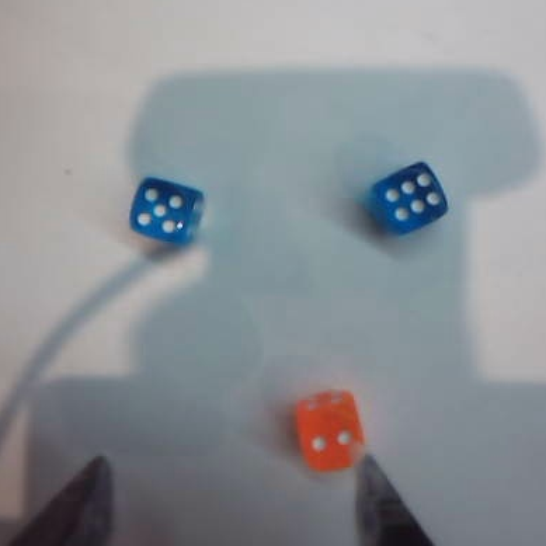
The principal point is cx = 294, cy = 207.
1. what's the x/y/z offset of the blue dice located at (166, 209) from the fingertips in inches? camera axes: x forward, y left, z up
1.1, 0.6, 1.4
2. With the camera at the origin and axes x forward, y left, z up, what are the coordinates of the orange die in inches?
4.8, -0.3, -1.7
